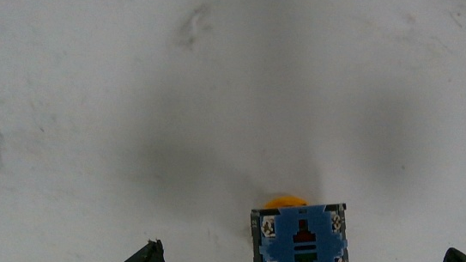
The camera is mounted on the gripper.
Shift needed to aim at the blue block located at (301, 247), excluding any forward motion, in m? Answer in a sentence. The horizontal and vertical correction to target the blue block located at (301, 247) is 0.003 meters to the right and 0.017 meters down.
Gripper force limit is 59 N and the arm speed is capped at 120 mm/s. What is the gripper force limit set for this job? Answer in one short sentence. The gripper force limit is 59 N.
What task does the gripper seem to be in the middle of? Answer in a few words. Possibly approaching an object to grasp.
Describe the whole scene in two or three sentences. A pale, slightly marked surface fills most of the view, with soft shadows across it. Near the bottom edge is a blue, square-looking item with dark and pale markings, and a rounded orange shape peeks out from behind it. Dark tips show at the lower left and lower right edges, probably the gripper's fingers.
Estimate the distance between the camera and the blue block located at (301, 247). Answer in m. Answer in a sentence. In this image, the depth of the blue block located at (301, 247) is roughly 0.125 meters.
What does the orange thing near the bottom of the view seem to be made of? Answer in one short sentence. It looks like it could be plastic, though too little of it shows to be certain.
